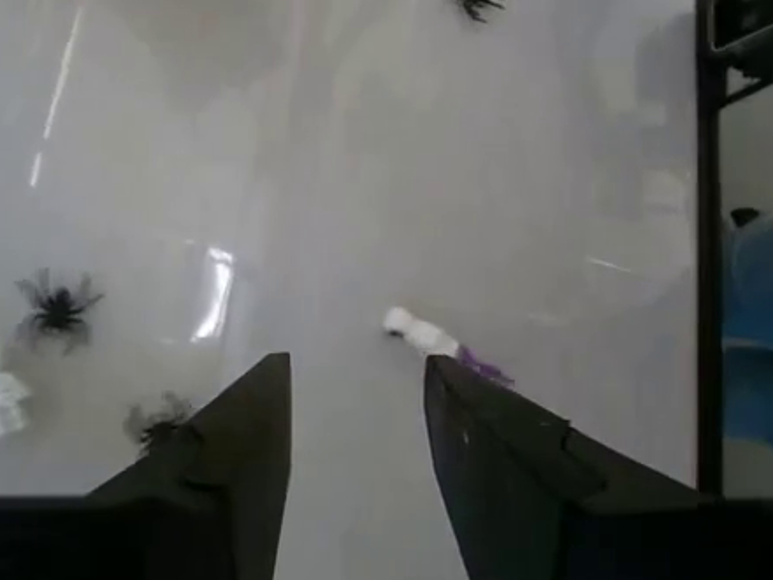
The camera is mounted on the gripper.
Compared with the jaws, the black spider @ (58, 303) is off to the left.
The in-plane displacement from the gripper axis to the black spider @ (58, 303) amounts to 0.107 m to the left and 0.028 m down.
